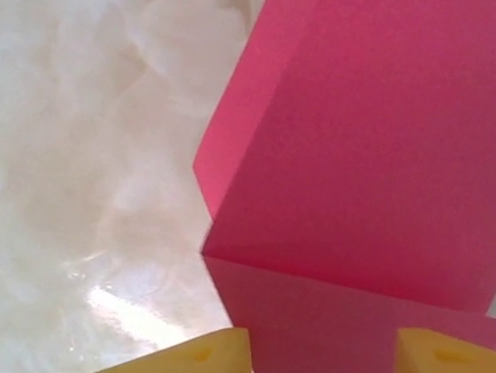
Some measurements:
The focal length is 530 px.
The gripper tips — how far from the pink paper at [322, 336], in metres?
0.003 metres
